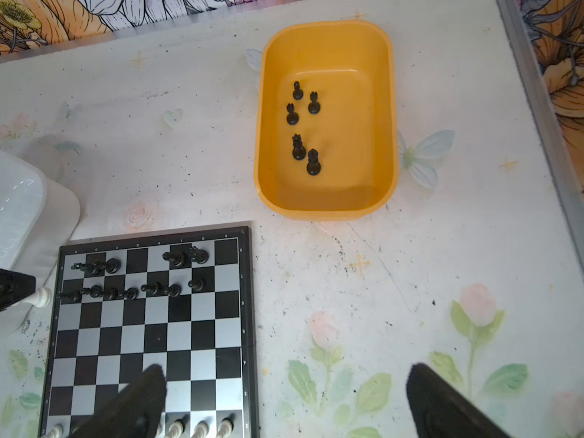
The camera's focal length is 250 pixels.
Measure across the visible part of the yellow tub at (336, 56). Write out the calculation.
Real size ≈ 25.2 cm
Opposite edges: (320, 22), (328, 220)
Size in pixels = √((328 − 320)² + (220 − 22)²) = 198 px
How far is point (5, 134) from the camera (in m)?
0.440
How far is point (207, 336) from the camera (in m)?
0.312
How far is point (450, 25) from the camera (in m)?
0.377
